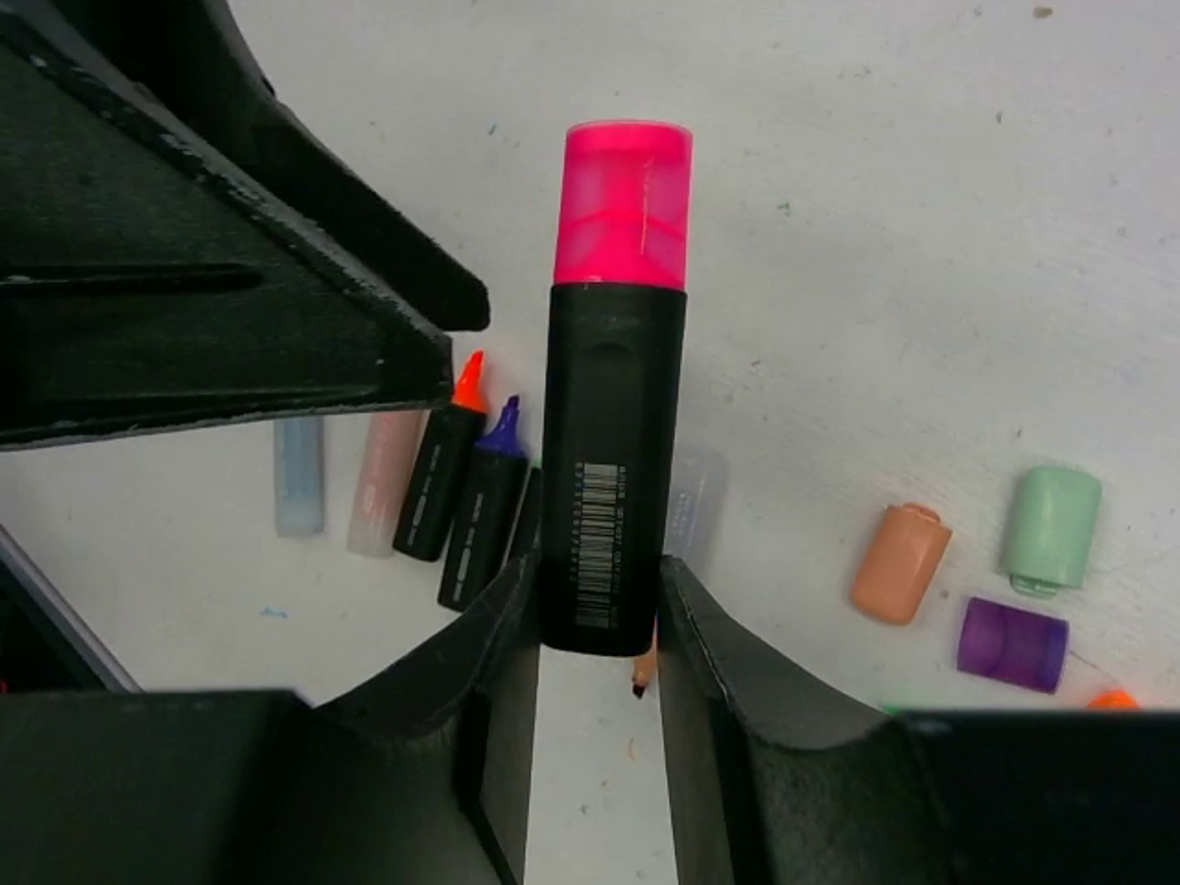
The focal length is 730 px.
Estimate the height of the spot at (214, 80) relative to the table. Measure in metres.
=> 0.183 meters
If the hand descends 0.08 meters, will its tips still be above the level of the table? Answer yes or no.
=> yes
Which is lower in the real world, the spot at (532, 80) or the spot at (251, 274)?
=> the spot at (532, 80)
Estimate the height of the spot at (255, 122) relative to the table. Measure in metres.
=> 0.175 meters
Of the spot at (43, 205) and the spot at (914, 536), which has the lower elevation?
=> the spot at (914, 536)
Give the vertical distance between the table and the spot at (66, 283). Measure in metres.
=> 0.230 meters
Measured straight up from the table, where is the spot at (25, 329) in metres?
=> 0.229 meters
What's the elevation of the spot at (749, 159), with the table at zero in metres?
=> 0.000 meters
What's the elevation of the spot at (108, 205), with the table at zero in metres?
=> 0.231 meters
